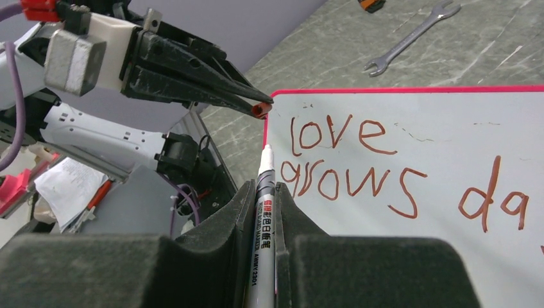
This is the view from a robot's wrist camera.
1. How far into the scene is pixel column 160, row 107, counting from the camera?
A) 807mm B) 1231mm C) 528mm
A
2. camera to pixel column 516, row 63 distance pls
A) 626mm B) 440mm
B
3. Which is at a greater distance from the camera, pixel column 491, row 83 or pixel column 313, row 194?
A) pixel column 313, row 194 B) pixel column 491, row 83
B
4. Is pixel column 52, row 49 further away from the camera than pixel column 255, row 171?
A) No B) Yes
A
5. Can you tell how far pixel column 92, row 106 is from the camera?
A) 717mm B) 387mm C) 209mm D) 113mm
A
